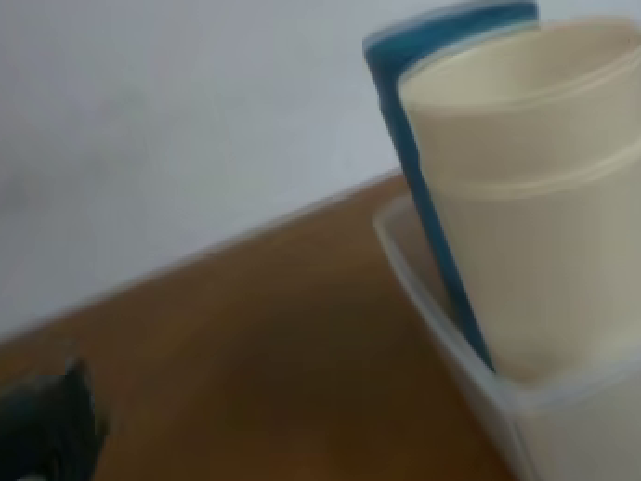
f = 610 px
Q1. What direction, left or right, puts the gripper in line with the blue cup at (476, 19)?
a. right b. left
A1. a. right

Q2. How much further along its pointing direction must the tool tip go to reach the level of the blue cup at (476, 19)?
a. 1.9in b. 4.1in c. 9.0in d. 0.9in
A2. c. 9.0in

